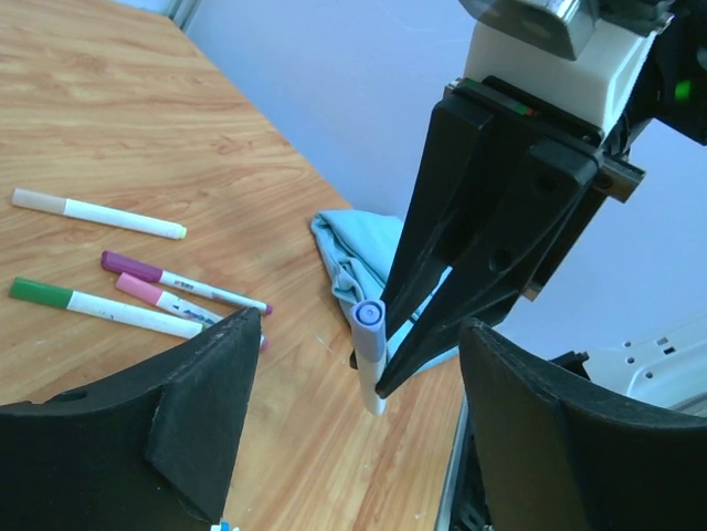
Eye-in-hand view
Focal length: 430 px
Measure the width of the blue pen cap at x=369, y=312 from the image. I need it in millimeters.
11
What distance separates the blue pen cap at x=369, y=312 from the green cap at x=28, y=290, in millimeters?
231
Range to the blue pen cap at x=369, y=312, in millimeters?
146
